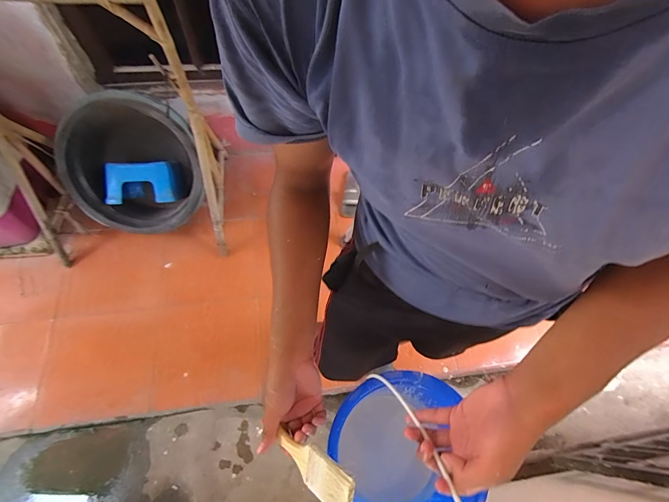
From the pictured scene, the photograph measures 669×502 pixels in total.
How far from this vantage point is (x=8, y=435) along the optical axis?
1112 millimetres

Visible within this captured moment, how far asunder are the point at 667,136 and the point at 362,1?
0.544ft

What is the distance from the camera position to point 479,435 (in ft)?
1.13

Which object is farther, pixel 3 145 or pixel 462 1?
pixel 3 145

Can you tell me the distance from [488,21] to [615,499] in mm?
1175

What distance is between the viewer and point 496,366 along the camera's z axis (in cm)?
140.7

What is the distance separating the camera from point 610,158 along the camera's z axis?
18.3cm

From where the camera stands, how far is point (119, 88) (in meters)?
1.31

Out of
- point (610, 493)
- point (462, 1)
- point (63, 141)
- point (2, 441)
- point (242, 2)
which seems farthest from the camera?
point (63, 141)

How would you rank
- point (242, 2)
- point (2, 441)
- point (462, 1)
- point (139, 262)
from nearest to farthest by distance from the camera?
point (462, 1) < point (242, 2) < point (2, 441) < point (139, 262)

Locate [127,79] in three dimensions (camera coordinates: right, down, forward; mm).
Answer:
(-796, -657, 1329)

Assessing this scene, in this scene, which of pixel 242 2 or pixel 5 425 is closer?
pixel 242 2

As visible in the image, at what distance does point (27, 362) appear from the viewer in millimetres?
1178

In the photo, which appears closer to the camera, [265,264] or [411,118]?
[411,118]

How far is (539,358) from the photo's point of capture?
354mm

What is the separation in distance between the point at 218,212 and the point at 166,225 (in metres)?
0.21

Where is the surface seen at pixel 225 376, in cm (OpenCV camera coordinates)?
(-40.7, 47.1, 129.8)

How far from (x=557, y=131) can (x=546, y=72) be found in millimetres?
34

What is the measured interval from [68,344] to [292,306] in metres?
1.20

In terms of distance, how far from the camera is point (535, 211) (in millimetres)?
235

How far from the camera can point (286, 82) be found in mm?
260

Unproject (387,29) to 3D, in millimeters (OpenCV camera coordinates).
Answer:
(29, -121, 190)

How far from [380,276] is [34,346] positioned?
4.401 feet
